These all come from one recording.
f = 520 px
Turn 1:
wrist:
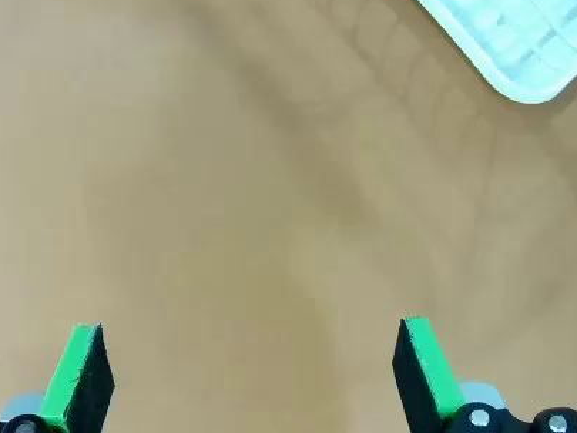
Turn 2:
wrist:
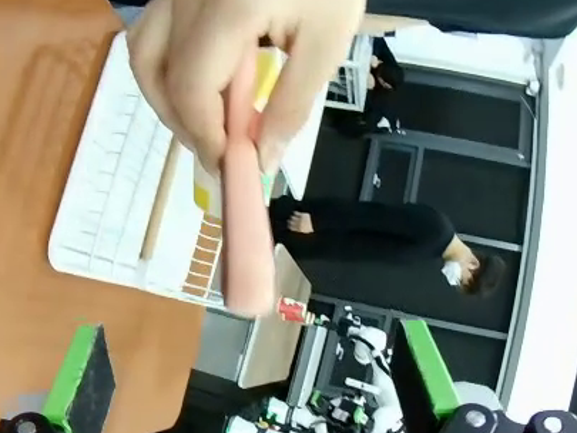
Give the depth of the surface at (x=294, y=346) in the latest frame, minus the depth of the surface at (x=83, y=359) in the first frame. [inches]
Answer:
110.5
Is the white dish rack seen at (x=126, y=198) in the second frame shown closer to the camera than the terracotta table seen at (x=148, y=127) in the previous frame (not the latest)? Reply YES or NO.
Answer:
NO.
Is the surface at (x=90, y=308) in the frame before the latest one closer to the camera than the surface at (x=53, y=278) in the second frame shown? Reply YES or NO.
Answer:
YES.
